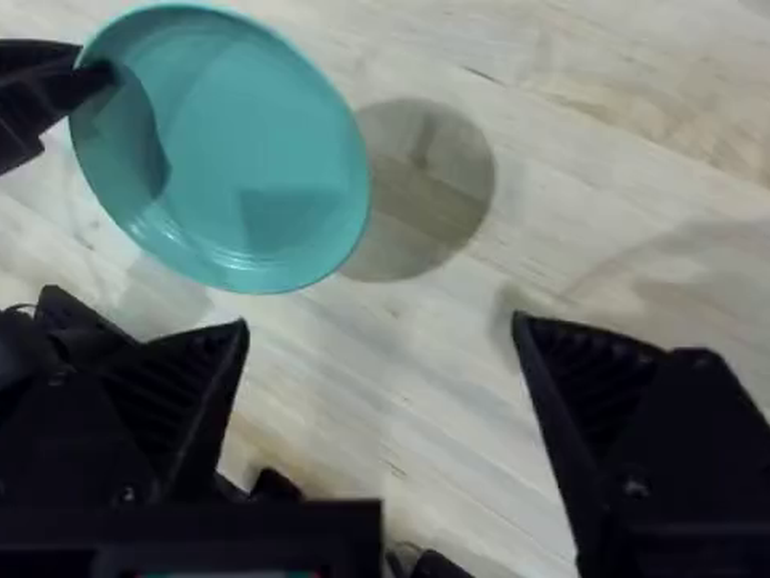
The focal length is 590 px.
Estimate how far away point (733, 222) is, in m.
0.415
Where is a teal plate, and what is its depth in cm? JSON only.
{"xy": [225, 159], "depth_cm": 34.3}
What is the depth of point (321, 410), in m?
0.549
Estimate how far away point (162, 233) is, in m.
0.384
